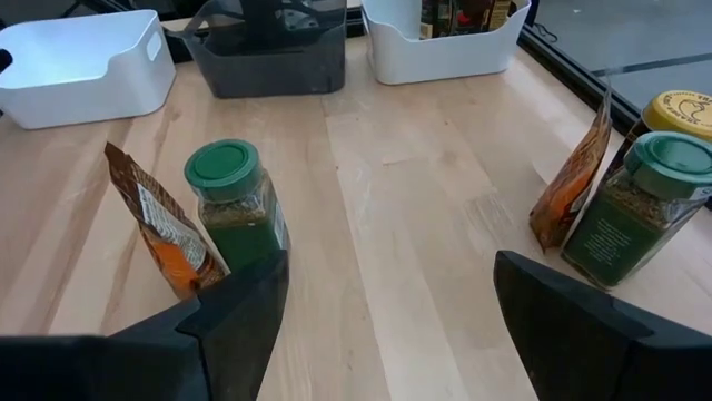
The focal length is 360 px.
**Suppose the brown packet at x=562, y=201 moved straight down the image without any sideways drift. Would it end up in the left half of the frame?
A. no B. yes**
A. no

**Suppose someone exchanges the positions of the brown packet at x=562, y=201 and the lid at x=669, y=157; where would the lid sit relative to the brown packet at x=562, y=201 in the photo, right or left?
A. left B. right**
A. left

**Which half of the photo would you search to find the lid, left or right?
A. right B. left**
A. right

**Between saying the green-lidded jar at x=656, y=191 is on the photo's right and saying it is on the photo's left, which is accurate, the second or the first?
A. the first B. the second**
A. the first

